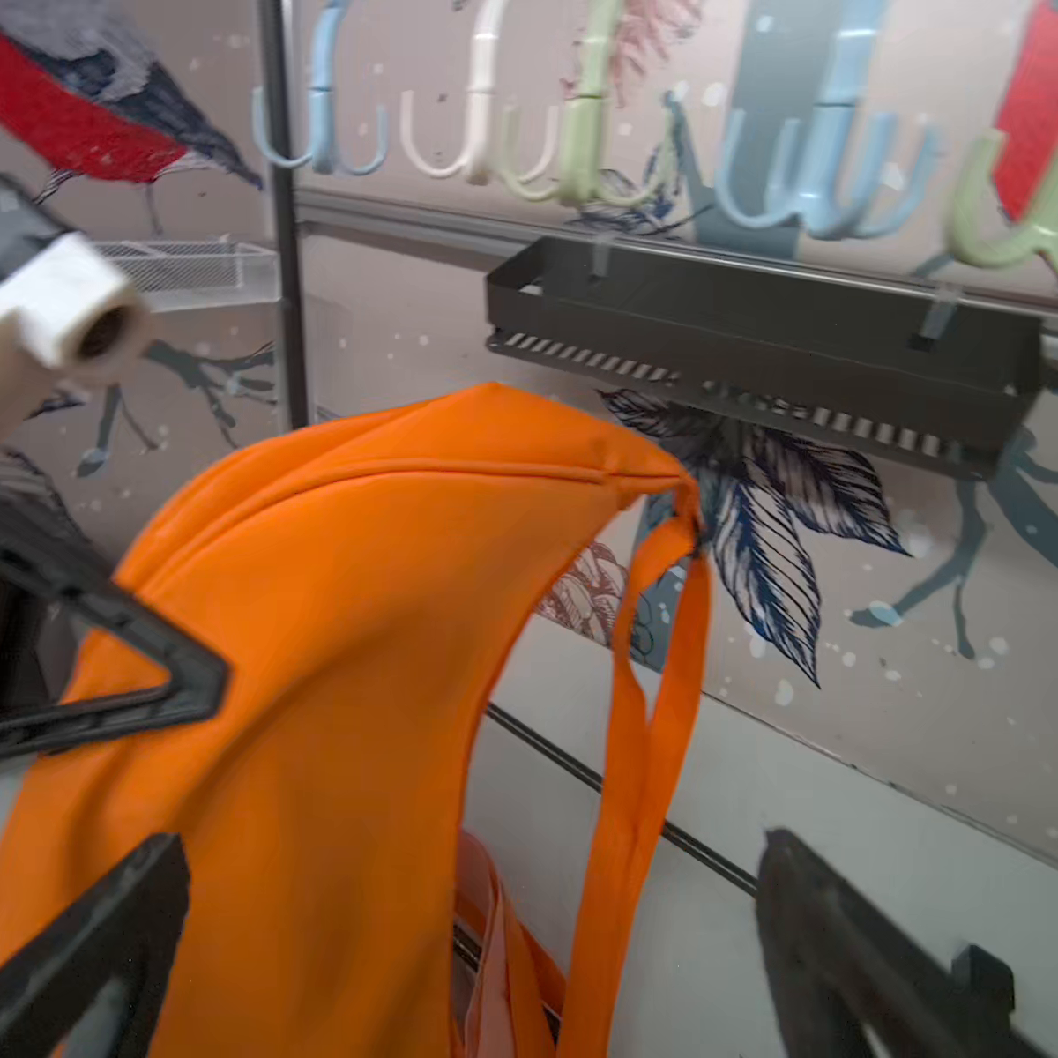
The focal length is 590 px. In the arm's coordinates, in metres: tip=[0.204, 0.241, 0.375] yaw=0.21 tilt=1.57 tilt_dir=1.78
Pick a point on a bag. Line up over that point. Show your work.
Bag: pixel (360, 556)
Going straight down, the gripper lands: below the picture
Error right in the picture ≈ -0.032 m
Error up in the picture ≈ 0.082 m
Picture right, in the arm's axes = (cos(yaw), sin(yaw)) = (cos(0.21), sin(0.21)) = (0.978, 0.208)
Picture up, in the arm's axes = (-sin(yaw), cos(yaw)) = (-0.208, 0.978)
Move = error right × picture right + error up × picture up = -0.032 × (0.978, 0.208) + 0.082 × (-0.208, 0.978) = (-0.048, 0.074) m
Target = tip + move = (0.204, 0.241) + (-0.048, 0.074) = (0.156, 0.315) m
Length of the move = √((-0.048)² + 0.074²) = 0.088 m
Already lined up (within 0.02 m)? 0.088 ≥ 0.02, so no
